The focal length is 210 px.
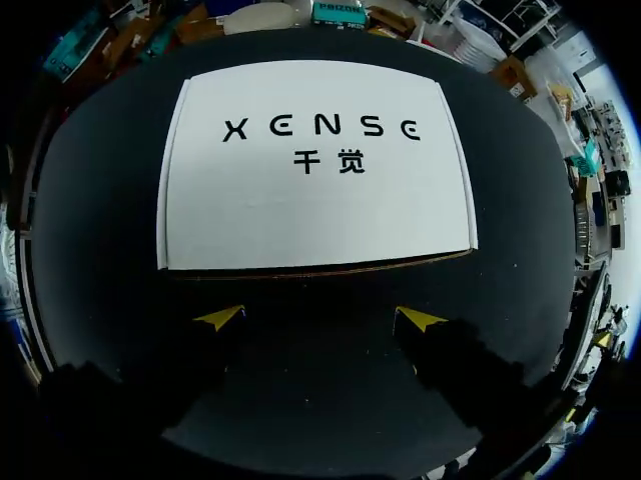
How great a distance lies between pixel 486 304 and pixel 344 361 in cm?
15.3

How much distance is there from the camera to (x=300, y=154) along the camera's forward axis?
99 mm

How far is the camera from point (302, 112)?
101 millimetres

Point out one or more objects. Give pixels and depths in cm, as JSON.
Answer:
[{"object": "white box", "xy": [315, 180], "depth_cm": 9.8}]

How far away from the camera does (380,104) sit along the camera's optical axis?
0.10 m

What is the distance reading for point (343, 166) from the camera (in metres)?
0.10

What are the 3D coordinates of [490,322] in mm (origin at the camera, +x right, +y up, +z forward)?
(180, -94, 159)

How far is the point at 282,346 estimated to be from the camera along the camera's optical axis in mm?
139

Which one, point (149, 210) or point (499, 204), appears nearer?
point (149, 210)

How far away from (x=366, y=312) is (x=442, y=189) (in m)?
0.10

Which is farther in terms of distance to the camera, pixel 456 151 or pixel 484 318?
pixel 484 318

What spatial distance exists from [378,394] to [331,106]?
0.22 metres

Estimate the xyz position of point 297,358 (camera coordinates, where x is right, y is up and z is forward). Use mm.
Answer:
(-18, -93, 139)

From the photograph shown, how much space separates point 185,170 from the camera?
92 mm

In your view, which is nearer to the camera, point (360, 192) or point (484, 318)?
point (360, 192)

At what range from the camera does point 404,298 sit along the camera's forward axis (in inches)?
5.88

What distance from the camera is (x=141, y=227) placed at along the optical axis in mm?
131

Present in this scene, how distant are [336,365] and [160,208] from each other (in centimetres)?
16.1
